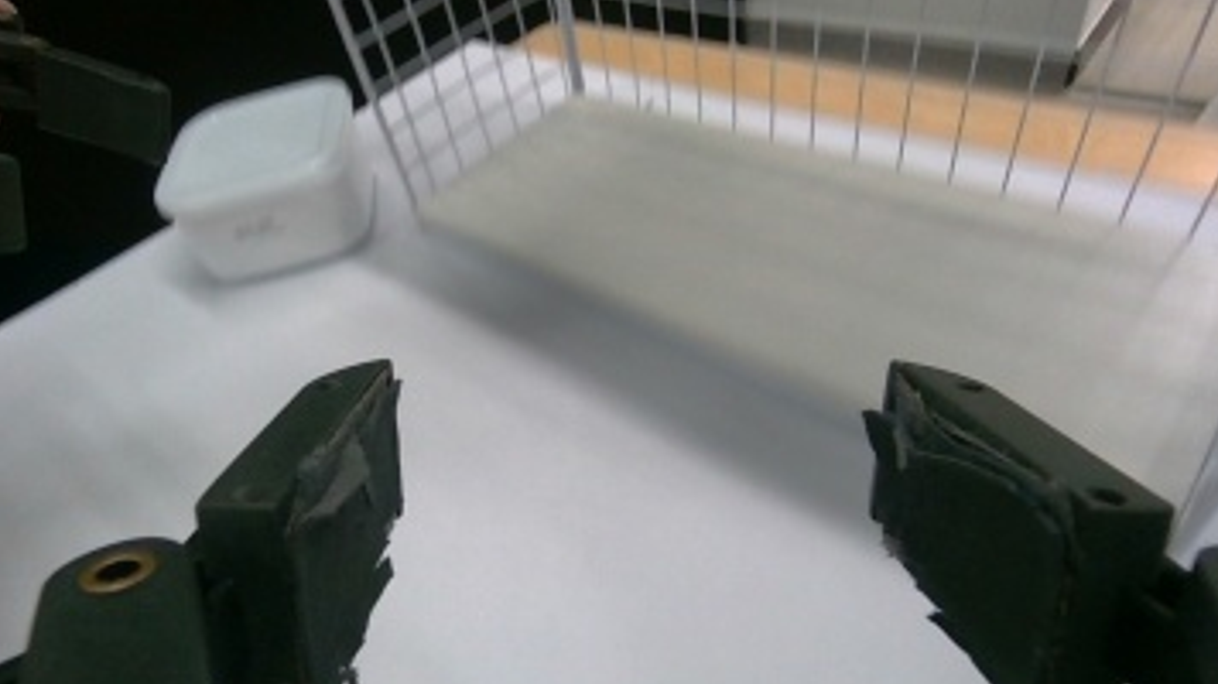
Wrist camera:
Query: Hey, how wide's the white square tub located at (265, 172) in m? Roughly is fine. Format: JSON
Result: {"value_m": 0.12}
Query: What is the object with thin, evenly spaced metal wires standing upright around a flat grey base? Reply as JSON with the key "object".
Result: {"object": "wire rack"}
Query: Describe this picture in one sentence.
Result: Two worn dark gripper fingers reach over a white surface, with a lidded white container at the upper left and a wire-sided rack with a flat grey base behind.
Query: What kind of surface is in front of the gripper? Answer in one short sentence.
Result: It is a smooth white tabletop or a table with a white covering.
